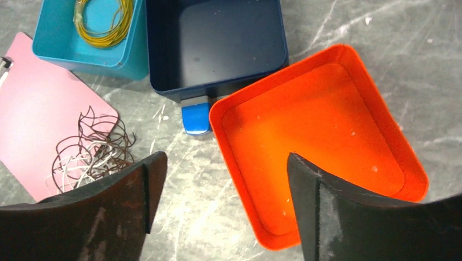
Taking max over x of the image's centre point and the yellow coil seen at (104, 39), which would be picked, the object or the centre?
the centre

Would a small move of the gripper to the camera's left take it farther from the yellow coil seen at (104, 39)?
no

